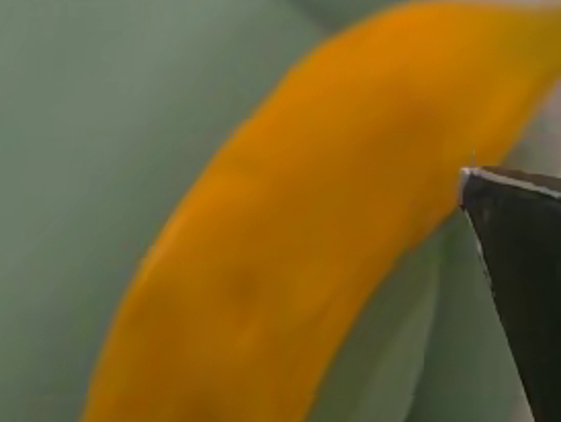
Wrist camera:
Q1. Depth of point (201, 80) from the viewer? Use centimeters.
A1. Around 16.9 cm.

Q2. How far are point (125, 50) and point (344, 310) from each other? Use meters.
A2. Around 0.074 m.

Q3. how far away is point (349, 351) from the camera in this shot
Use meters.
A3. Around 0.149 m.

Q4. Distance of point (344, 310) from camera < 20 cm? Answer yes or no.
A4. Yes.

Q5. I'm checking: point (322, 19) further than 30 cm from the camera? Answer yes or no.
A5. No.

